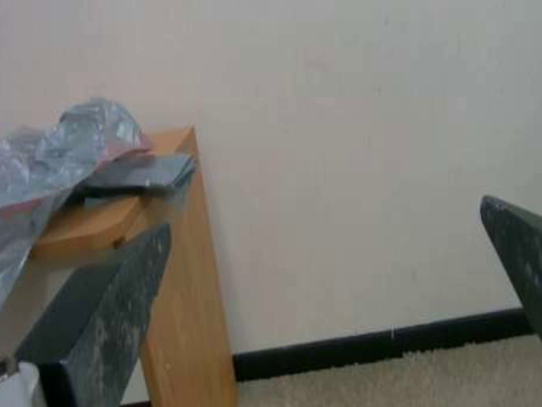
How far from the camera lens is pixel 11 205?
363 mm

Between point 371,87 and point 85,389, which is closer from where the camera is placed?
point 85,389

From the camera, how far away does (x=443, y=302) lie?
80.6 cm

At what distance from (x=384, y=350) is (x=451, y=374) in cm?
14.0

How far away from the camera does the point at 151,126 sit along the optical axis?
72.0 cm

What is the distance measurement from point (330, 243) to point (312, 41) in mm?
297

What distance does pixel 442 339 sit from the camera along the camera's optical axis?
832 millimetres

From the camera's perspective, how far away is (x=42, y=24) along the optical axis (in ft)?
2.22

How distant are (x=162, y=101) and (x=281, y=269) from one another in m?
0.34

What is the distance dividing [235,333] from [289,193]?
0.27 meters

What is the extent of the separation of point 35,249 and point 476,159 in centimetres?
70.6

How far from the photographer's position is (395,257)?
0.78 metres

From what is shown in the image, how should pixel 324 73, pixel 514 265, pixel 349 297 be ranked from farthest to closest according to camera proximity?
1. pixel 349 297
2. pixel 324 73
3. pixel 514 265

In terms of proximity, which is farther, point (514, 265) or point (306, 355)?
point (306, 355)

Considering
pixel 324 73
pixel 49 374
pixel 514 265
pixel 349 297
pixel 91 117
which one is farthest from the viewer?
pixel 349 297

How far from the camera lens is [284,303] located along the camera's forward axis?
819 millimetres

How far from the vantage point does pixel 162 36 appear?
0.67 metres

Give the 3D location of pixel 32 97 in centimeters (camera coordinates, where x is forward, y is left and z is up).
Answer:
(71.4, 42.4, 14.3)

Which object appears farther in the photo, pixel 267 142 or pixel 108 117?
pixel 267 142

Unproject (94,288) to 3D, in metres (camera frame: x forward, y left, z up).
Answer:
(0.090, 0.039, -0.014)

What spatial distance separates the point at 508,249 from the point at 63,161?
1.459ft

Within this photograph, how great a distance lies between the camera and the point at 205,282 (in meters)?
0.67

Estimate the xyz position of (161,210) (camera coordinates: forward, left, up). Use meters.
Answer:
(0.496, 0.135, -0.006)
